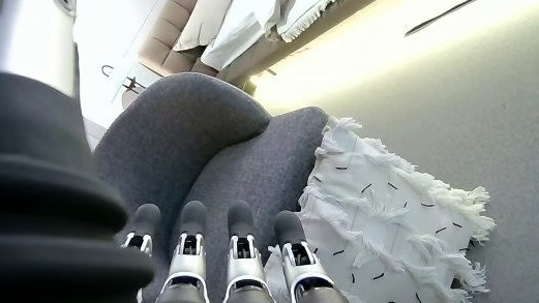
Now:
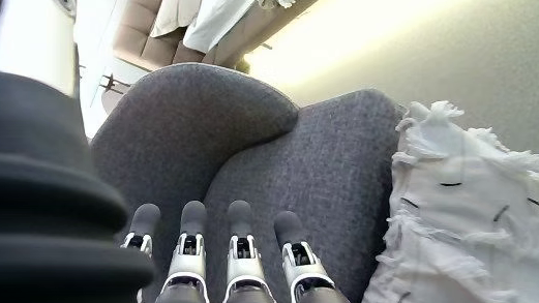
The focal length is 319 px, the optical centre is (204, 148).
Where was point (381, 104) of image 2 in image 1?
[319, 118]
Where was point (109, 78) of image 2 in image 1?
[131, 80]
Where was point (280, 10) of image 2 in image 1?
[283, 44]
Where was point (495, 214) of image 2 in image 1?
[363, 188]
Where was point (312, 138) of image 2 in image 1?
[272, 137]
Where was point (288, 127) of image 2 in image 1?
[260, 130]
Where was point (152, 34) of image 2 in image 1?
[175, 48]
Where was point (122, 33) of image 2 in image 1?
[149, 44]
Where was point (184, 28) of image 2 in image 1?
[203, 47]
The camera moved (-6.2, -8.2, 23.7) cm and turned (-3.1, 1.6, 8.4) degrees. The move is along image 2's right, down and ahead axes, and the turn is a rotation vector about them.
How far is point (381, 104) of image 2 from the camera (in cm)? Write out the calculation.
In image 1: (319, 118)
Lens distortion: small
Corrected for the turn = (319, 118) rotated by (3.1, -1.6, -8.4) degrees = (303, 85)
Shift in x = 303 − 381 = -78 px
Pixels from centre = 303 − 204 = 99 px
Depth = (focal length × move right − pixels from centre × move ahead) ÷ shift = (319 × (-6.2) − 99 × 23.7) ÷ (-78) = (-1977.8 − 2346.3) ÷ (-78) = -4324.1 ÷ (-78) = 55.4 cm
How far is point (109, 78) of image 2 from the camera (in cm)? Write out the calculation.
In image 1: (131, 80)
Lens distortion: small
Corrected for the turn = (131, 80) rotated by (3.1, -1.6, -8.4) degrees = (110, 74)
Shift in y = 74 − 78 = -4 px, too small to triangulate
Depth by eye ≈ 220.7 cm
